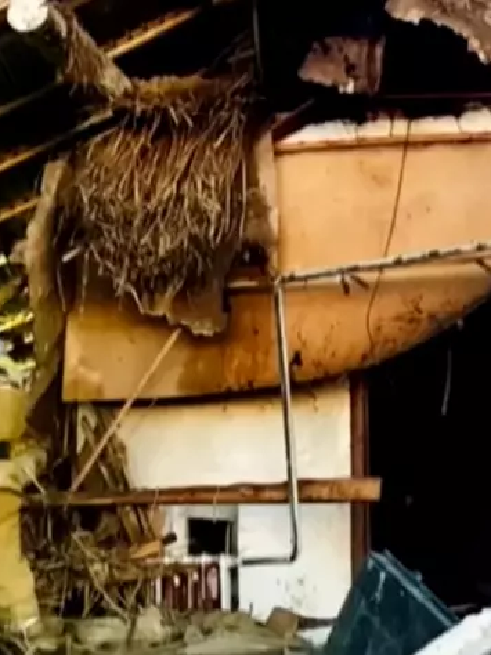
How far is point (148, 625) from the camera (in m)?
5.676
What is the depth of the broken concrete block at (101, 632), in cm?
568.4
